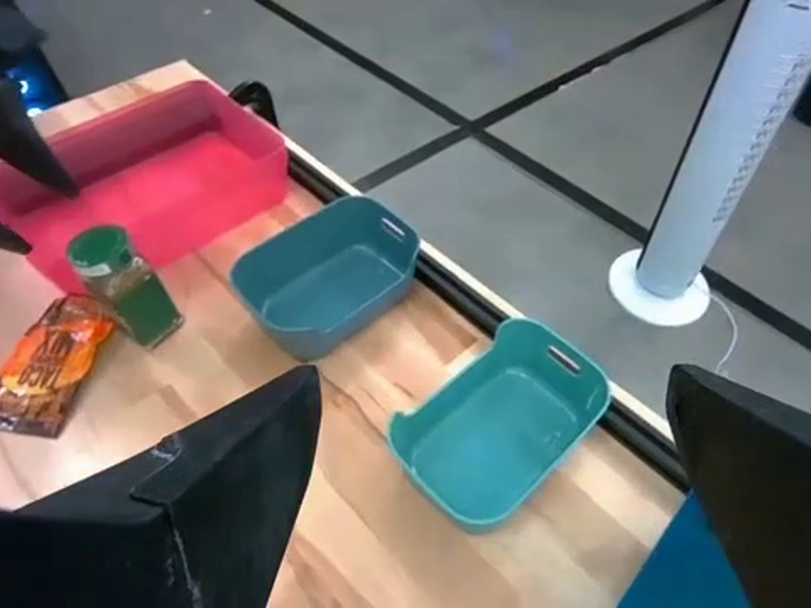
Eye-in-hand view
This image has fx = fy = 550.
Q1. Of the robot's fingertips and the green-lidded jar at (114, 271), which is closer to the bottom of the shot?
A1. The robot's fingertips are nearer the bottom of the shot than the green-lidded jar at (114, 271).

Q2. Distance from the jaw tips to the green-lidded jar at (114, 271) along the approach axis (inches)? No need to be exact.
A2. 12 in ahead.

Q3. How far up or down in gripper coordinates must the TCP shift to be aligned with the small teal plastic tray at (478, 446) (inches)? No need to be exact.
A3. Go 8 in down.

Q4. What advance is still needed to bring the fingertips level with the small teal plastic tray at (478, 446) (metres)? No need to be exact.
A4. It's 0.27 m.

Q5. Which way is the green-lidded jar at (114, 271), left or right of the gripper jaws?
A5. Left, I think.

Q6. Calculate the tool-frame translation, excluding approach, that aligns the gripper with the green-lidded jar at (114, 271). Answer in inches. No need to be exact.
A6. Move the gripper 11 in left and 3 in down.

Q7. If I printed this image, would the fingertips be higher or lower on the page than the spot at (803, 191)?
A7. The fingertips are lower in the image.

